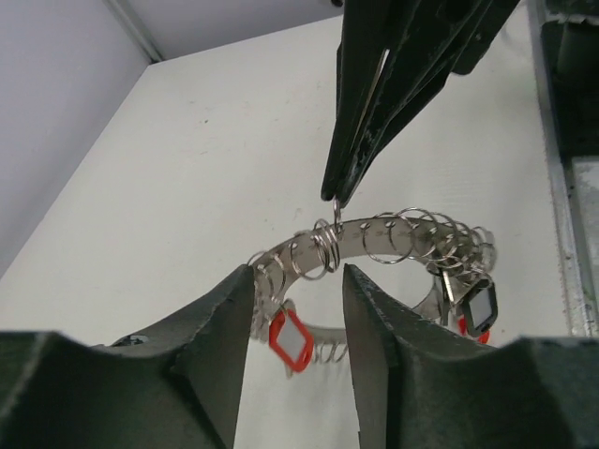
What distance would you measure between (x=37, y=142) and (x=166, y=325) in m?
0.68

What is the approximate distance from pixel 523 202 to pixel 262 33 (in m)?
0.62

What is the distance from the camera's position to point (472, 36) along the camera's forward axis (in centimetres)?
14.5

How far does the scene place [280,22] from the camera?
0.71 m

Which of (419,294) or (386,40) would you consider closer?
(386,40)

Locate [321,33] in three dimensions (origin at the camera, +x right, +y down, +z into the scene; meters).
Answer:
(0.037, -0.313, 0.601)

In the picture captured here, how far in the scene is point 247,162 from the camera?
1.582ft

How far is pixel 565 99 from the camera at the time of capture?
1.168ft

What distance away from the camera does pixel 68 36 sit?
66.5 cm

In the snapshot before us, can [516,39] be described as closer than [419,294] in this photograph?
No

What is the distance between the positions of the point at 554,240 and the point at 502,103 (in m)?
0.17

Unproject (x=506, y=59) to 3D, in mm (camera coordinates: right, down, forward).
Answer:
(238, -190, 419)

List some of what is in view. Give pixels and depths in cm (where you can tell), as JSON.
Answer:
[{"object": "red tag", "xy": [292, 338], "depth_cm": 18.1}, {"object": "black tag", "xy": [480, 308], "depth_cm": 16.9}, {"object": "band", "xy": [365, 246]}]

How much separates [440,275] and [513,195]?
0.672ft

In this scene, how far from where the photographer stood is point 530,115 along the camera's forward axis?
365 mm

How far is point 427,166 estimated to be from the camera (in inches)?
14.77

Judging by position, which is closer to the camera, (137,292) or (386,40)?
(386,40)

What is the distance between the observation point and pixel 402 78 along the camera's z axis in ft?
0.41
